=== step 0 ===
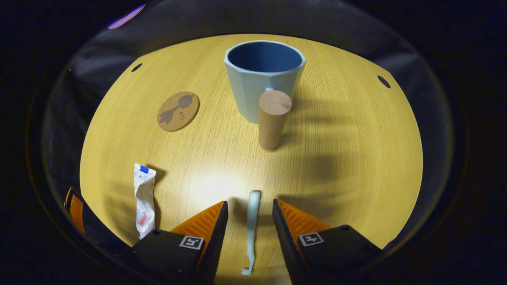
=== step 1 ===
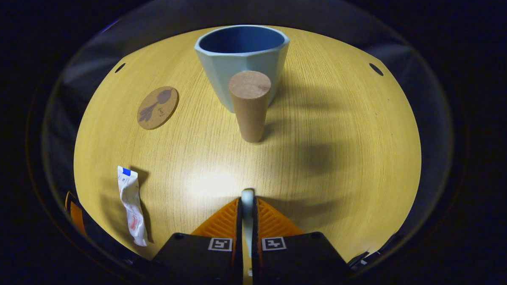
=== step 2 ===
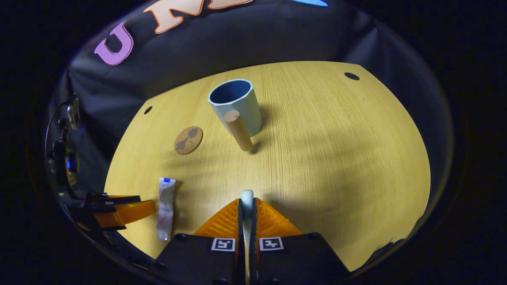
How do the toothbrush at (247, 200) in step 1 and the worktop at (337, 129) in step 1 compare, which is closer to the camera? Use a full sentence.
Between the worktop at (337, 129) in step 1 and the toothbrush at (247, 200) in step 1, the nearer to the camera turns out to be the toothbrush.
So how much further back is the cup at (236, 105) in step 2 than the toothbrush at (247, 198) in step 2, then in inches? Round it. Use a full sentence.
The depth gap between the toothbrush at (247, 198) in step 2 and the farther cup at (236, 105) in step 2 is 2 in.
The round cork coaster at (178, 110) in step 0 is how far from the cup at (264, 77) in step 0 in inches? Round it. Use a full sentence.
The cup at (264, 77) in step 0 and the round cork coaster at (178, 110) in step 0 are 6 in apart.
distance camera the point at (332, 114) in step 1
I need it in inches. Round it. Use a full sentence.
The depth at the point at (332, 114) in step 1 is 6 in.
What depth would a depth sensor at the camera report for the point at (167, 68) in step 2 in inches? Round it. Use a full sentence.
The point at (167, 68) in step 2 has a depth from the camera of 16 in.
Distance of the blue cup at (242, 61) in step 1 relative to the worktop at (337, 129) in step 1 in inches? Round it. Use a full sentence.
The direct distance between the worktop at (337, 129) in step 1 and the blue cup at (242, 61) in step 1 works out to 6 in.
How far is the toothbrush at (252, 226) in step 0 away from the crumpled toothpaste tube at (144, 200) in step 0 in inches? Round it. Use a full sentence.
The distance separating the toothbrush at (252, 226) in step 0 and the crumpled toothpaste tube at (144, 200) in step 0 is roughly 6 in.
